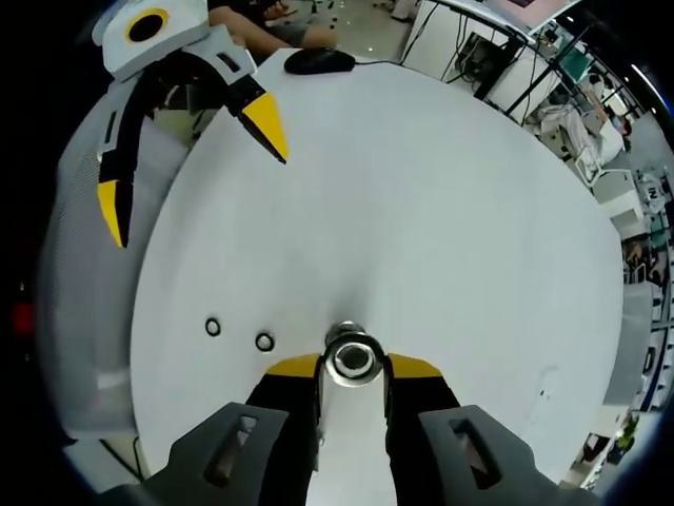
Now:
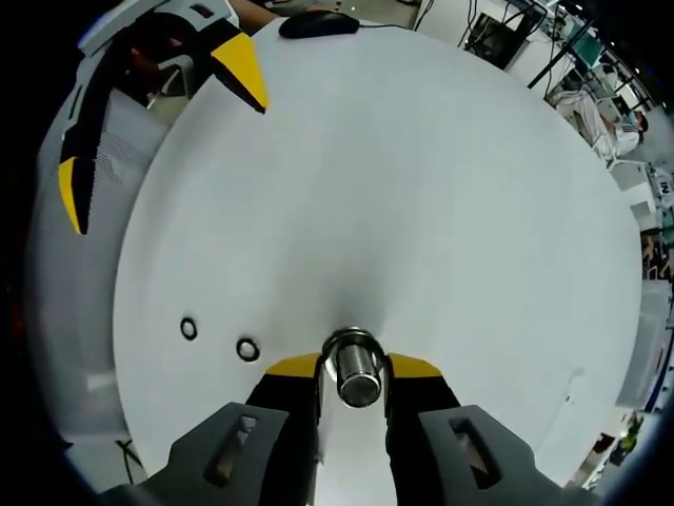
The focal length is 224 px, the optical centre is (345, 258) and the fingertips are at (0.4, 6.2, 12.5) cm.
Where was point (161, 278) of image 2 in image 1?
[185, 285]
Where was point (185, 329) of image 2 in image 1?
[210, 327]
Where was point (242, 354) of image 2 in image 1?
[260, 346]
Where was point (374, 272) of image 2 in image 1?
[370, 280]
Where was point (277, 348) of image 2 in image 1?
[290, 341]
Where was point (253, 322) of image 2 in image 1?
[268, 319]
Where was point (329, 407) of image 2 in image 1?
[327, 401]
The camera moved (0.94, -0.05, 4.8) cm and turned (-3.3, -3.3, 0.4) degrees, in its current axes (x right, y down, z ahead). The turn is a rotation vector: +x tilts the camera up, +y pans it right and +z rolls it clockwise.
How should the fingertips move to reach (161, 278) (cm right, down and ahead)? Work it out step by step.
Match in image 1: (185, 285)
Lens distortion: too large to triangulate
Depth: about 14.4 cm
Right of the camera: about -15.9 cm
Down from the camera: about 1.8 cm
From the fingertips = (right, down, depth) - fingertips = (-15.9, 1.8, 14.4) - (0.4, 6.2, 12.5) = (-16.3, -4.4, 1.9) cm
Is that point where the fingertips would close? no
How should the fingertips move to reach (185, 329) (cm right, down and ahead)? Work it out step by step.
Match in image 1: (210, 327)
Lens distortion: too large to triangulate
Depth: about 14.0 cm
Right of the camera: about -12.9 cm
Down from the camera: about 5.8 cm
From the fingertips = (right, down, depth) - fingertips = (-12.9, 5.8, 14.0) - (0.4, 6.2, 12.5) = (-13.3, -0.4, 1.5) cm
Is that point where the fingertips would close? no
